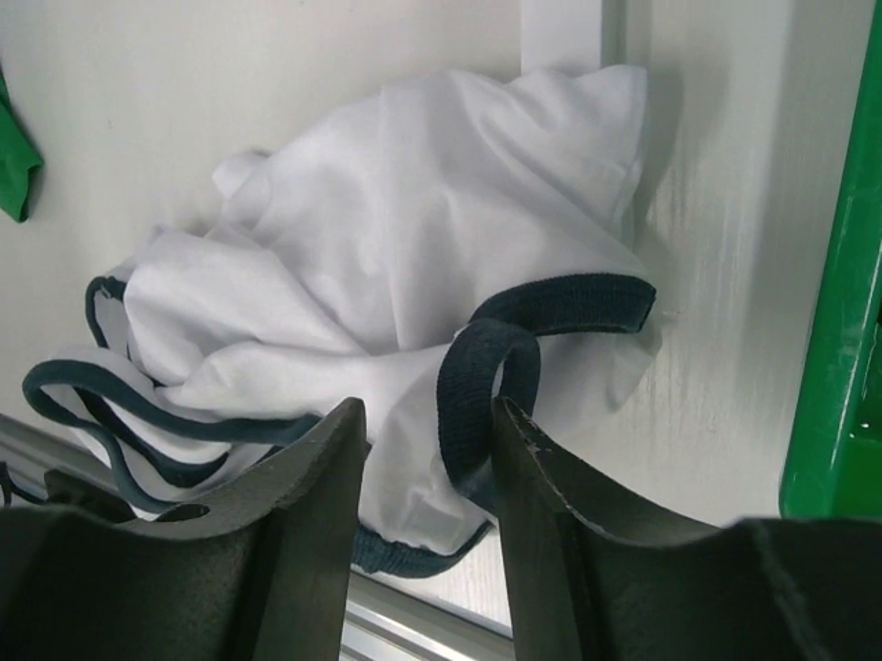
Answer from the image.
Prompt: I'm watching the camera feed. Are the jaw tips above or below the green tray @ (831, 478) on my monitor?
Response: Above.

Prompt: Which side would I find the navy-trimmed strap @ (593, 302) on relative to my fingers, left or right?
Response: Right.

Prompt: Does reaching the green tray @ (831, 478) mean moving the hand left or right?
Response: Right.

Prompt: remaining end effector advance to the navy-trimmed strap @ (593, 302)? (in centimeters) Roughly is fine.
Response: 3 cm.

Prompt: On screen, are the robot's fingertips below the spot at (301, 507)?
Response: No.

